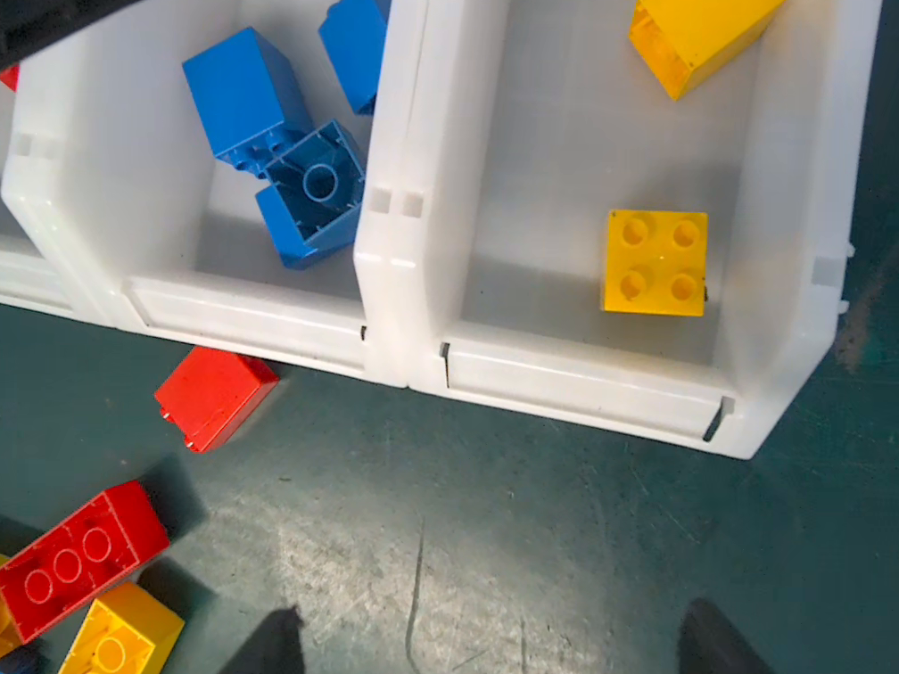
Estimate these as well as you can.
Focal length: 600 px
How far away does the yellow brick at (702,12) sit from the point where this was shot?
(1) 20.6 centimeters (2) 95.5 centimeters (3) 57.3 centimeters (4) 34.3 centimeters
(1)
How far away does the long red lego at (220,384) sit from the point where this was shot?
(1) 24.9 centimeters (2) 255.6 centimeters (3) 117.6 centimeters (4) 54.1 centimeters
(1)
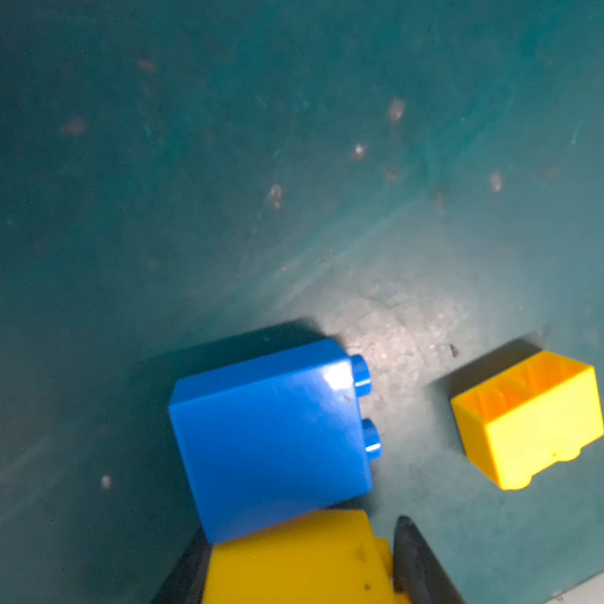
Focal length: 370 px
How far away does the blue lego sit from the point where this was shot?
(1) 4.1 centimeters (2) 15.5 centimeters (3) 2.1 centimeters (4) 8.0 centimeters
(4)
